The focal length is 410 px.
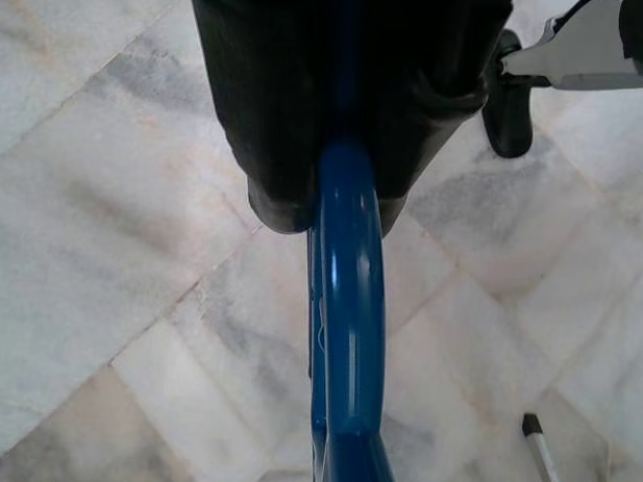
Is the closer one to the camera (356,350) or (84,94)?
(356,350)

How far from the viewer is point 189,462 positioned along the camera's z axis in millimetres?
675

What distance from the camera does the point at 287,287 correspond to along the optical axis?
0.656 meters

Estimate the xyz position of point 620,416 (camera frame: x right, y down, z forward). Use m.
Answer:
(0.524, 0.309, 0.727)

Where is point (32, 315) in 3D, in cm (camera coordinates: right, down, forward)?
(-44.5, 11.6, 63.4)

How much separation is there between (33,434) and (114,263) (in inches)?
12.10

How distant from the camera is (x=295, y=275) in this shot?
65.4 cm

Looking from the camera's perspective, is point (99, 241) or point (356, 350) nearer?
point (356, 350)

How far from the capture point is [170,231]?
0.635m

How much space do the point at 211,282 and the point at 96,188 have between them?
0.723 feet

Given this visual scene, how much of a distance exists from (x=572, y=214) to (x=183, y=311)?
0.643m

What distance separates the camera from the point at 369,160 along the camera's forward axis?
70 mm

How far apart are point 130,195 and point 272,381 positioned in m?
0.365

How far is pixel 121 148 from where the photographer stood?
2.036 feet

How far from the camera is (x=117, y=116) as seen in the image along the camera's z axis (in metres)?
0.616

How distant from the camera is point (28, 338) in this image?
2.087 feet

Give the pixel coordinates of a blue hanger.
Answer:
[343,336]

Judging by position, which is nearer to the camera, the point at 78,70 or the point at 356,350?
the point at 356,350
